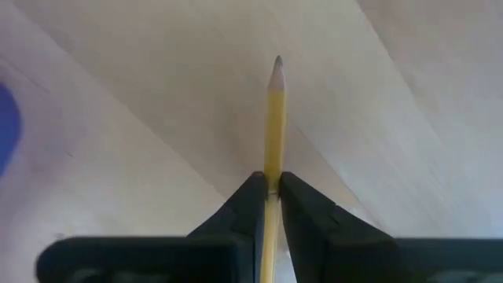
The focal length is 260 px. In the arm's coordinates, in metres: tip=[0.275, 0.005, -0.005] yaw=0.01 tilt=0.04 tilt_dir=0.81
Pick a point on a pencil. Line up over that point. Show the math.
Pencil: pixel (274, 118)
Going straight down, the gripper lands at: (273, 176)
Gap right in the picture ≈ -0.001 m
Gap up in the picture ≈ 0.028 m
Picture right, in the arm's axes = (cos(yaw), sin(yaw)) = (cos(0.01), sin(0.01)) = (1.000, 0.010)
Picture up, in the arm's axes = (-sin(yaw), cos(yaw)) = (-0.010, 1.000)
Move = gap right × picture right + gap up × picture up = -0.001 × (1.000, 0.010) + 0.028 × (-0.010, 1.000) = (-0.001, 0.028) m
Target = tip + move = (0.275, 0.005) + (-0.001, 0.028) = (0.274, 0.033) m
Length of the move = √((-0.001)² + 0.028²) = 0.028 m
Already lined up (within 0.02 m)? 0.028 ≥ 0.02, so no
